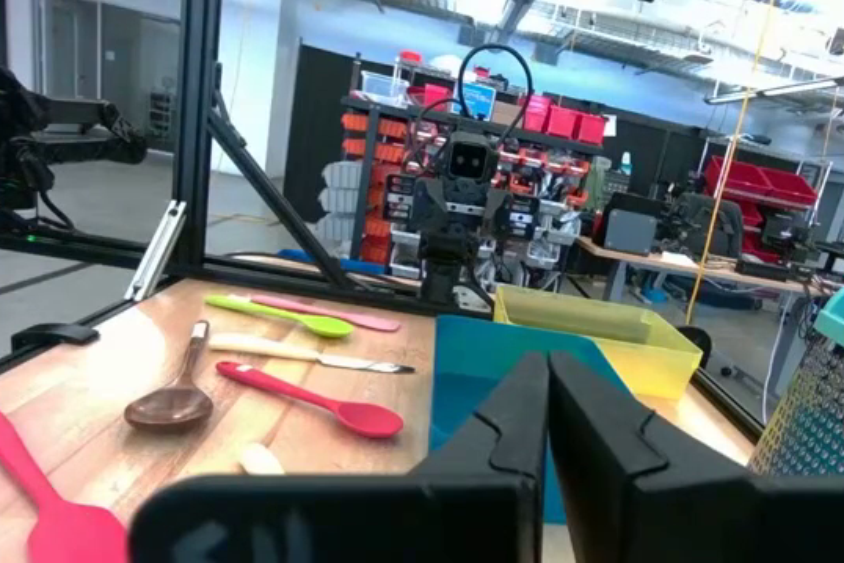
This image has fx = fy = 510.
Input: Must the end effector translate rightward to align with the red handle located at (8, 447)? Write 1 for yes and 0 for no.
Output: 0
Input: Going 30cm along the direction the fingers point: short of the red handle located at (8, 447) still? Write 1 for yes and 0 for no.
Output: 0
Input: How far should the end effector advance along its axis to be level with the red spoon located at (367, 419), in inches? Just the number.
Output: 10.7
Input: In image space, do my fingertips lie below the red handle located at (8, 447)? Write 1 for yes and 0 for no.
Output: 0
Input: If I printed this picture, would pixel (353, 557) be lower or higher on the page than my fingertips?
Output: lower
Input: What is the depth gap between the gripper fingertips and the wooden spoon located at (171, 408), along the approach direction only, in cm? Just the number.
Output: 23.0
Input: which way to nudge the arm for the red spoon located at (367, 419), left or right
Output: left
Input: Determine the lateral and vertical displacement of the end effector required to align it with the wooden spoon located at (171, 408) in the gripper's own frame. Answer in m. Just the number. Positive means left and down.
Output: (0.256, 0.168)
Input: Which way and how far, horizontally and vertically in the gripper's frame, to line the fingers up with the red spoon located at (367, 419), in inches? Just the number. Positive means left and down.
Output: (4.7, 8.1)
